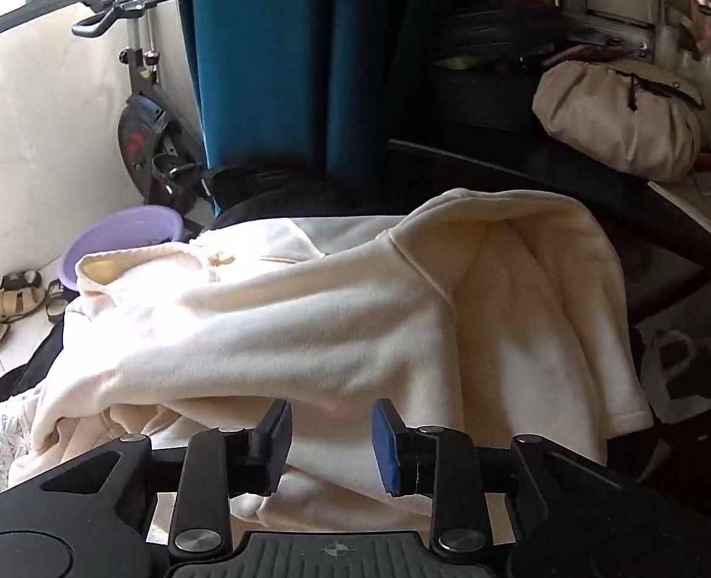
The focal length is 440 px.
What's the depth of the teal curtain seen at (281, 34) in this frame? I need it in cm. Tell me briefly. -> 41.0 cm, roughly.
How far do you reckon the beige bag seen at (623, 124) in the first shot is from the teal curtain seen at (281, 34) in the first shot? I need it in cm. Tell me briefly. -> Around 36.5 cm, point to point.
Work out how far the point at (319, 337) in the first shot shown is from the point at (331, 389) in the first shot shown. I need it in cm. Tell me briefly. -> Somewhere around 2.7 cm.
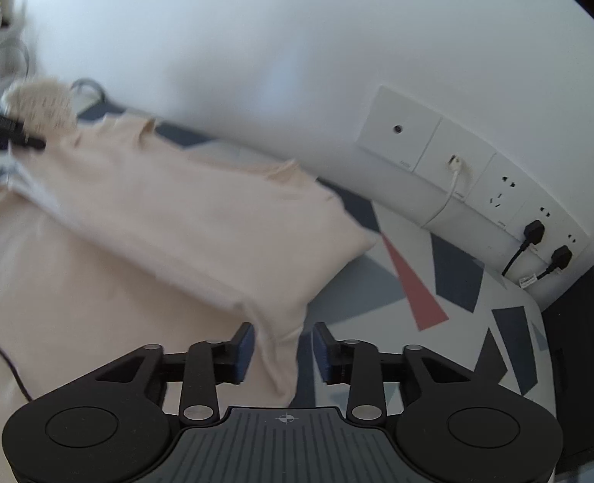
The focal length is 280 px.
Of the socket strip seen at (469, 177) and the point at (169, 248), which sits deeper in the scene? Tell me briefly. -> The socket strip seen at (469, 177) lies farther out.
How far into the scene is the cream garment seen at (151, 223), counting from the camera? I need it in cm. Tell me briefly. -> About 21.5 cm from the camera.
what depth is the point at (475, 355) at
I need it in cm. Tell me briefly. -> 25.3 cm, roughly.
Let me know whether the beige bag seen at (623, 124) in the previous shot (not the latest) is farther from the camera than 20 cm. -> Yep.
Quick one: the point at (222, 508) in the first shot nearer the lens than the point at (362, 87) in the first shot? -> Yep.
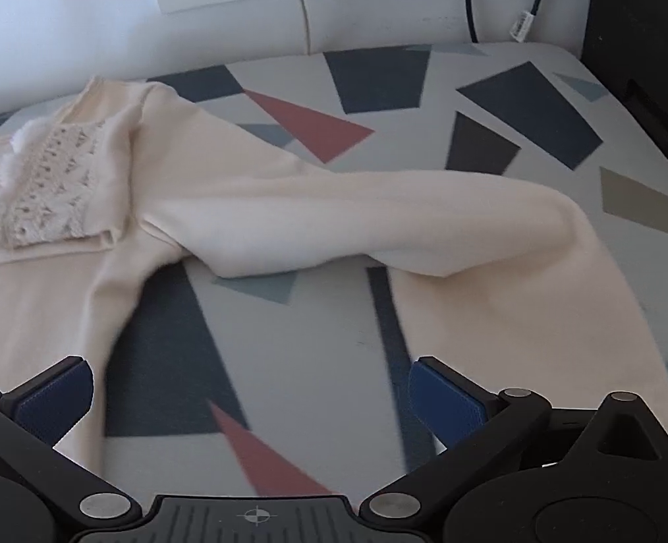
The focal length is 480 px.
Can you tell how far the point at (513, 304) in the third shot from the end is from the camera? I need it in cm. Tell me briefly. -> I'd estimate 26.0 cm.
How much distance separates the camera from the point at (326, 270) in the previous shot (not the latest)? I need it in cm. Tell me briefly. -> Close to 22.7 cm.
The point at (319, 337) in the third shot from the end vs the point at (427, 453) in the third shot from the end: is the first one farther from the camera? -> Yep.
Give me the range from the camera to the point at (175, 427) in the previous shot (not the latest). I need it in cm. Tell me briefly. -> The point at (175, 427) in the previous shot (not the latest) sits about 5.0 cm away.
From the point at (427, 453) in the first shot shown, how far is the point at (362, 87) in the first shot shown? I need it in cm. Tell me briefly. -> It comes to 45.5 cm.
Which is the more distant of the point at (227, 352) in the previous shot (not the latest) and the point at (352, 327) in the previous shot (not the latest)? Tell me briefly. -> That would be the point at (352, 327) in the previous shot (not the latest).
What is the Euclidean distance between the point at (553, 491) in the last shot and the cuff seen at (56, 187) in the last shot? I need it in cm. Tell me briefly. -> Looks like 32.5 cm.
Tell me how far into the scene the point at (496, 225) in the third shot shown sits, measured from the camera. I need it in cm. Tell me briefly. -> 22.5 cm, roughly.
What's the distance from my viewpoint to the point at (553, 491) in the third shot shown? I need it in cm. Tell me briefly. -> Its depth is about 6.1 cm.
